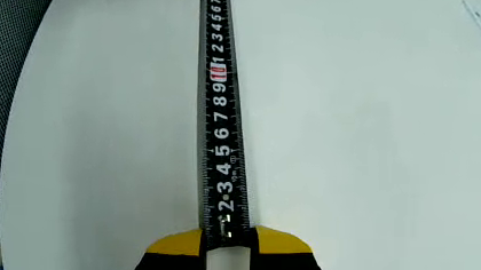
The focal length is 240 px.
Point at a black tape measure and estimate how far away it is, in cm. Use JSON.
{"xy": [225, 212], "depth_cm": 11.1}
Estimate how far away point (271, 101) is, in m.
0.154
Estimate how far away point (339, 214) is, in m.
0.126
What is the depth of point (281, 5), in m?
0.184
